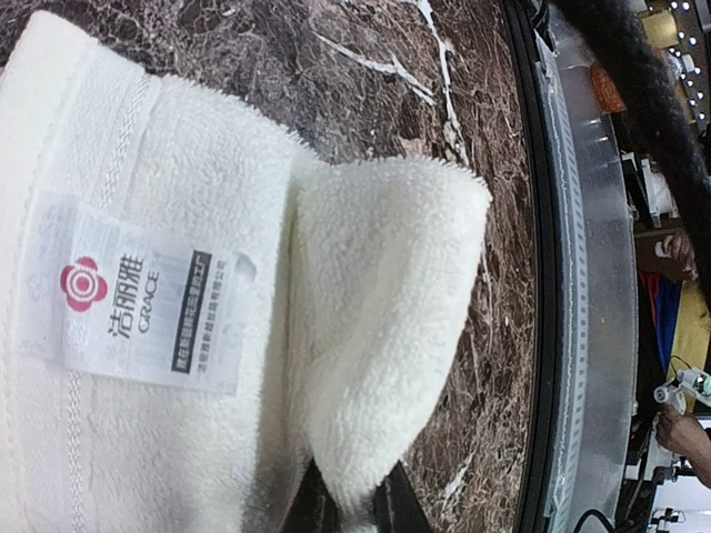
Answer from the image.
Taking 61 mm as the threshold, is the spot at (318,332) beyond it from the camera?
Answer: Yep.
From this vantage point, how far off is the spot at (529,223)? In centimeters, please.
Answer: 22.9
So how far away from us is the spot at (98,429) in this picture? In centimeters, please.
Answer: 6.3
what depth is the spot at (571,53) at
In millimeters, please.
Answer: 447
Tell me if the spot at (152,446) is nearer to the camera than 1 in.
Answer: Nope.
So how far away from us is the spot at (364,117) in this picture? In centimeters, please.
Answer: 14.0
